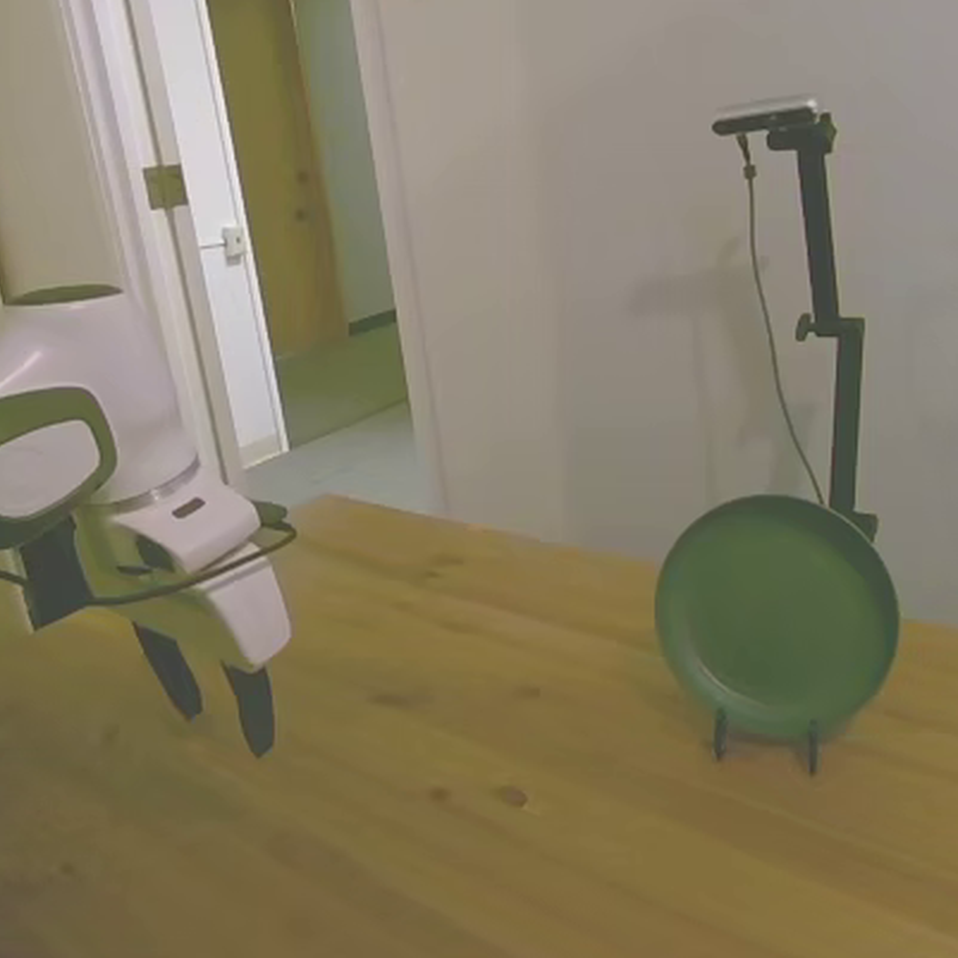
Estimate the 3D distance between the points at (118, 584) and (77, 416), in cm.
19.5
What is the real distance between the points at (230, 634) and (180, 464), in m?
0.11
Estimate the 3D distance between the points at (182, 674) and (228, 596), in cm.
18.0
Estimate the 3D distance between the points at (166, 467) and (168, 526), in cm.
4.0
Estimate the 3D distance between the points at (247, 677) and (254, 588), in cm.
8.8
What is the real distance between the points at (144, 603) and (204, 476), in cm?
11.1
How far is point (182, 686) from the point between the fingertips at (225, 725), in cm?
4.7
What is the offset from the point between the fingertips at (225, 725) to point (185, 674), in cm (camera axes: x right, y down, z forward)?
-3.6, -3.3, 1.6
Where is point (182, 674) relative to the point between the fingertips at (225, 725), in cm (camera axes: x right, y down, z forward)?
-3.7, -3.4, 1.5
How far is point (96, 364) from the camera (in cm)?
56.9
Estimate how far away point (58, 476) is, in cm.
53.8
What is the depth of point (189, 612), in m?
0.63
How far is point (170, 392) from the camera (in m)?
0.61
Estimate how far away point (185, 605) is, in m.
0.63
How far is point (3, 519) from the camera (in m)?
0.52
